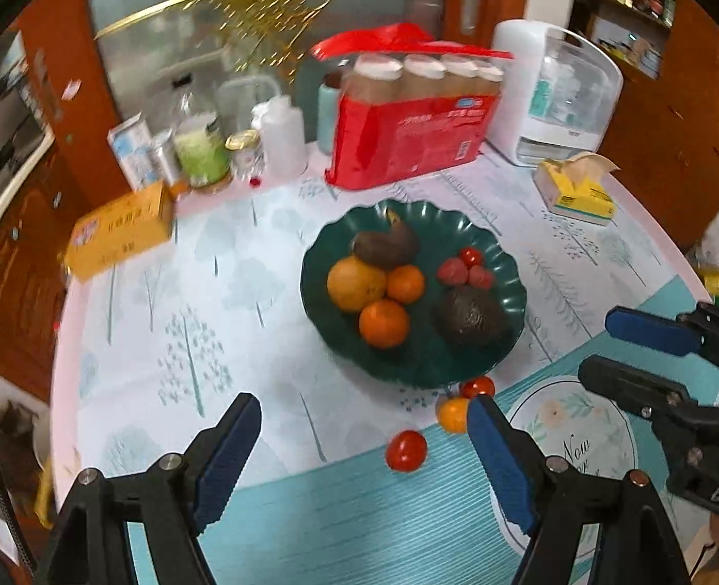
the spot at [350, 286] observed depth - 286 millimetres.
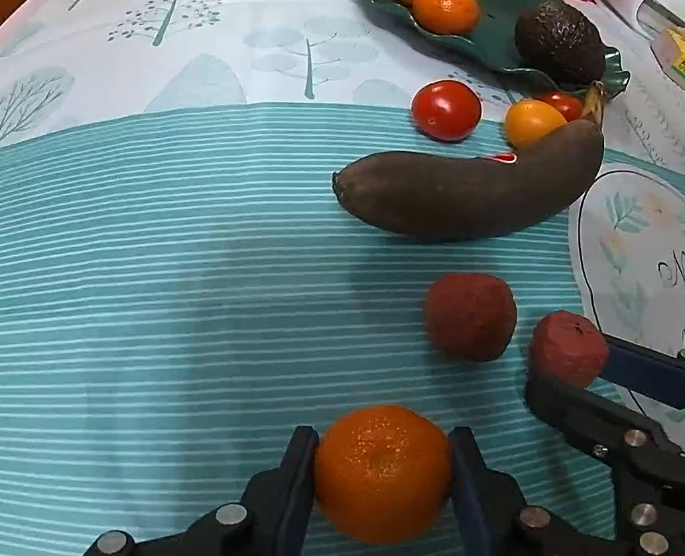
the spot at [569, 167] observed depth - 158 millimetres.
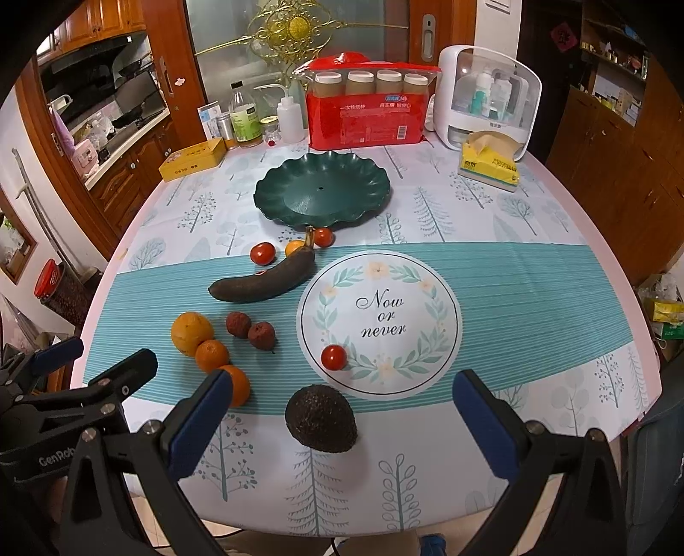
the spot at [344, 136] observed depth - 515 millimetres.
